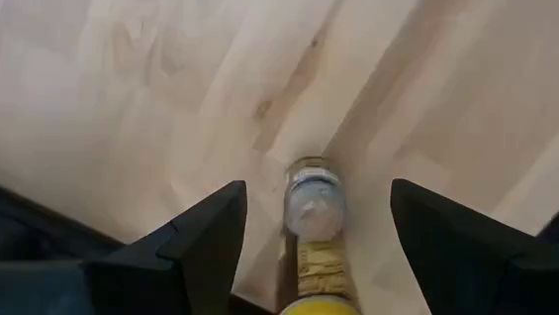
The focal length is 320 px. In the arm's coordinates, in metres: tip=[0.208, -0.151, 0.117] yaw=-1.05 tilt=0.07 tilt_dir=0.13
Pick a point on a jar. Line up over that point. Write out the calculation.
Jar: pixel (314, 236)
Going straight down, the gripper lands at: (294, 118)
Error right in the picture: about 0.009 m
Error up in the picture: about -0.061 m
Picture right, in the arm's axes = (cos(yaw), sin(yaw)) = (cos(-1.05), sin(-1.05)) = (0.498, -0.867)
Picture up, in the arm's axes = (-sin(yaw), cos(yaw)) = (0.867, 0.498)
Move = error right * picture right + error up * picture up = 0.009 * (0.498, -0.867) + (-0.061) * (0.867, 0.498) = (-0.048, -0.038) m
New position = tip + move = (0.208, -0.151) + (-0.048, -0.038) = (0.160, -0.189) m
Distance to move = sqrt((-0.048)^2 + (-0.038)^2) = 0.061 m
Lined up to begin with (within 0.02 m)? 0.061 >= 0.02, so no
